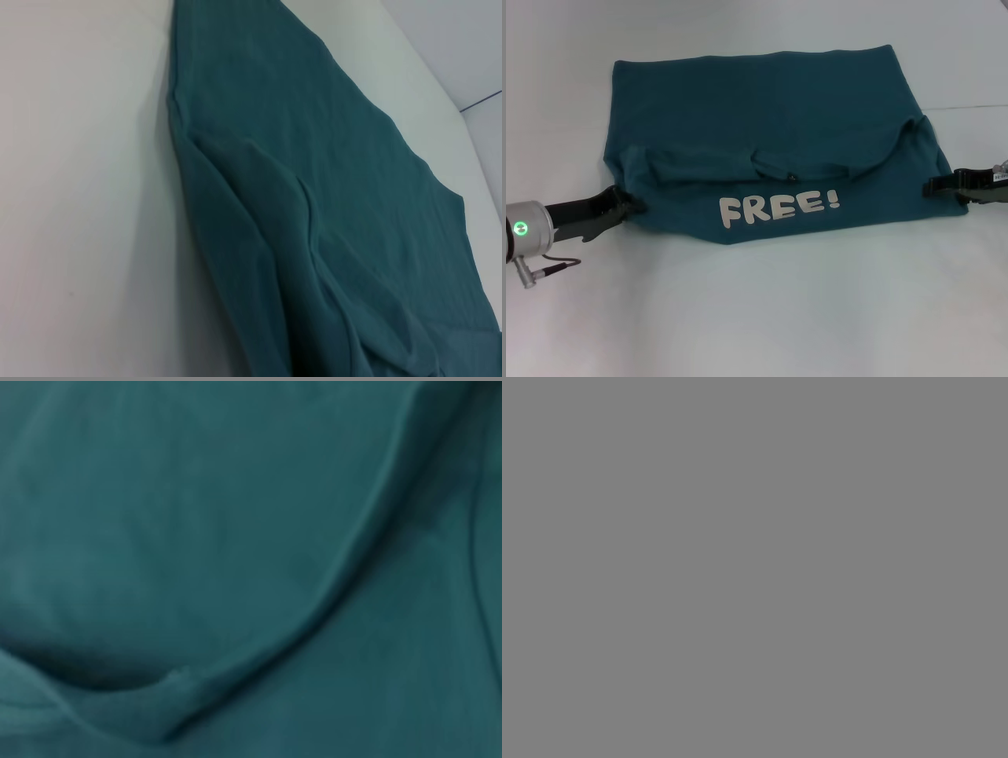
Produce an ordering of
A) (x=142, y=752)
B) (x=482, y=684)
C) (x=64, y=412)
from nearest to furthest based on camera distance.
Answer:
(x=482, y=684)
(x=142, y=752)
(x=64, y=412)

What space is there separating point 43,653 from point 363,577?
0.11 metres

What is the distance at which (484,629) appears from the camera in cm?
24.4

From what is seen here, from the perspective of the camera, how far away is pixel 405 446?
0.859 ft

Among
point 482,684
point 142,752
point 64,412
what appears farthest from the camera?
point 64,412

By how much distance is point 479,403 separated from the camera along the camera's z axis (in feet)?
0.88

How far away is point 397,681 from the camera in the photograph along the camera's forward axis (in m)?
0.25

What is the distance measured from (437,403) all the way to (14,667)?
0.16 meters

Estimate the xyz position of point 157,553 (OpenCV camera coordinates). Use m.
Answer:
(-0.031, -0.005, 0.314)

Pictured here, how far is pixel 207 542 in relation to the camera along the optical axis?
0.30m

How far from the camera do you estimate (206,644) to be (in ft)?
0.94

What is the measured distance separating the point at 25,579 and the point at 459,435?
0.531ft

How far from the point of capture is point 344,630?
264 mm

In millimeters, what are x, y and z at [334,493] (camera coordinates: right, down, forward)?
(26, -23, 286)

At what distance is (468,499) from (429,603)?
33 millimetres

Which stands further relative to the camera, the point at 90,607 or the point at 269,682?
the point at 90,607

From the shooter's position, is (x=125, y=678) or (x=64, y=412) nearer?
(x=125, y=678)

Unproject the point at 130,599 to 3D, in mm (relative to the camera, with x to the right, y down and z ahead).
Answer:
(-39, 10, 309)

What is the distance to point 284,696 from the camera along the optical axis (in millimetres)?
264

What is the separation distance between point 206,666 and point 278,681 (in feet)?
0.08

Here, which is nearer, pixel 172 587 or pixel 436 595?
pixel 436 595

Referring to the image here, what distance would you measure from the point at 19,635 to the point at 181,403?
98mm

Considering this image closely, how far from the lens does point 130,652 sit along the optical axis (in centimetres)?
29.8
